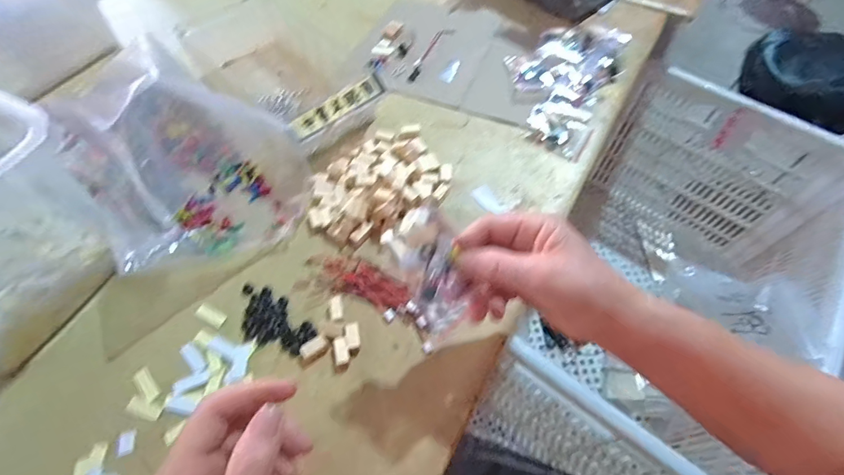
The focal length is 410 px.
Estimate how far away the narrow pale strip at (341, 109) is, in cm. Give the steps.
Opposite edges: (294, 131), (380, 82)
Physical size ≈ 10.4 cm
Size in the image = sqrt((380 - 294)^2 + (131 - 82)^2) = 99 px
Distance from the camera = focal length * physical size / size in the image = 410 * 10.4 / 99 = 43.1 cm
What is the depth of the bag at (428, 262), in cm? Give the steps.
Opposite edges: (406, 213), (456, 323)
Physical size ≈ 8.3 cm
Size in the image = sqrt((456 - 406)^2 + (323 - 213)^2) = 121 px
Distance from the camera = focal length * physical size / size in the image = 410 * 8.3 / 121 = 28.1 cm
